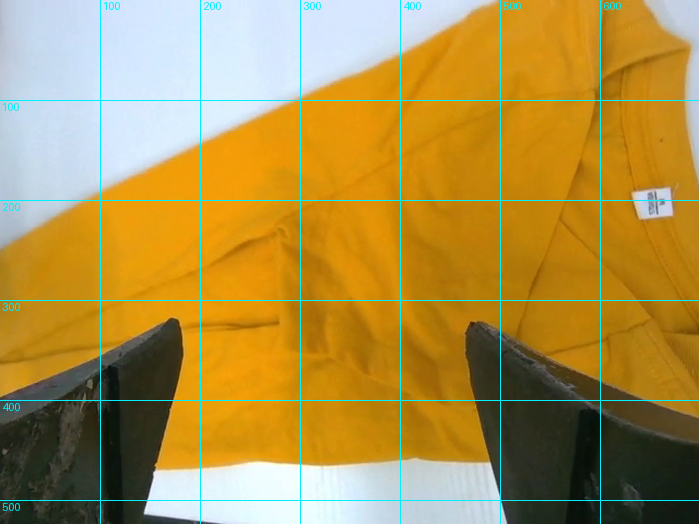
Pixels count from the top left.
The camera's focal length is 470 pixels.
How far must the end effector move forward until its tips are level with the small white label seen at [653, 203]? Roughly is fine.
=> 87 mm
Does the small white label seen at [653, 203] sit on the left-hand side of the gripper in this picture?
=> nope
